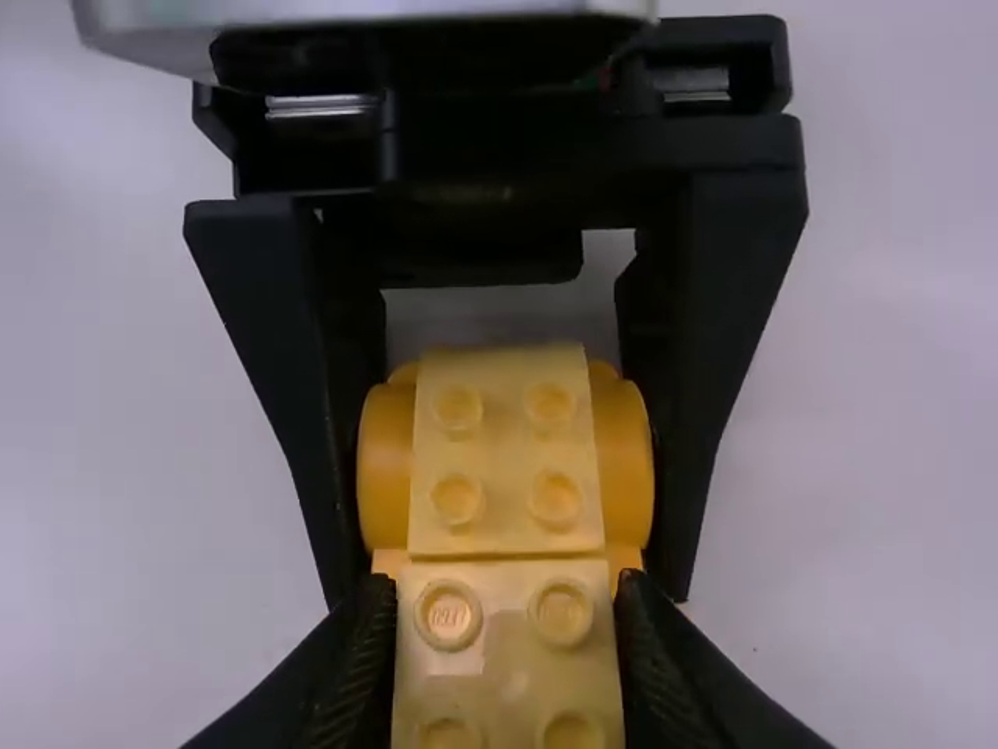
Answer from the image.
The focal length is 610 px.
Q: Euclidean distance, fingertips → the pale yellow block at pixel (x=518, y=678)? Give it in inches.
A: 0.5 in
